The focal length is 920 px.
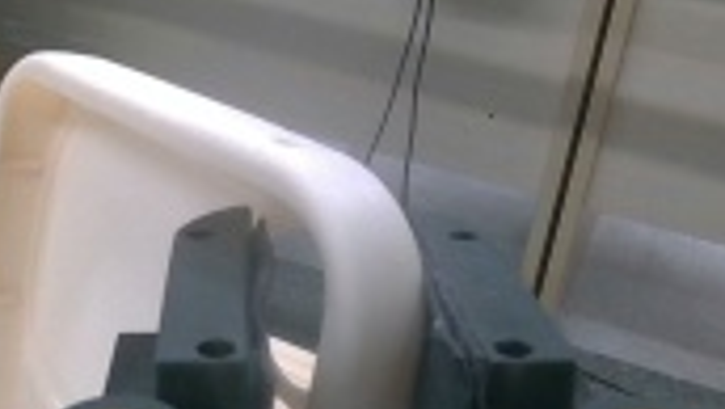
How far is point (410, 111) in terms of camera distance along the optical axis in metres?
1.42

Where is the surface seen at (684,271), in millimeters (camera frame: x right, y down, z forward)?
(470, 101, 1426)

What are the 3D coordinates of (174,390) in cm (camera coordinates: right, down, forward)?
(-1.6, 1.5, 7.5)

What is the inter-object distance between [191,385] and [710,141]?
1297 millimetres

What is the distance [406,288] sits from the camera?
8.9 centimetres

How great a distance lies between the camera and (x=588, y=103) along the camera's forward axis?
131.8 centimetres

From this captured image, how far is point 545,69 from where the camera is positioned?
1.32 m

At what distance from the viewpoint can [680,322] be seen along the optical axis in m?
1.47

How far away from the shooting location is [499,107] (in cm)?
136.3

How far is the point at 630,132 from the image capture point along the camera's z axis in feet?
4.31

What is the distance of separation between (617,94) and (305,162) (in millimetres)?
1259

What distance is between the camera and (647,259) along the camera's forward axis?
1.44 meters

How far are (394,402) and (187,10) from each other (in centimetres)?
148.5

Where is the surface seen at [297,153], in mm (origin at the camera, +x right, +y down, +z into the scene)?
(-7, -5, 98)

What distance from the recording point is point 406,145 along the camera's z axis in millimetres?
1445
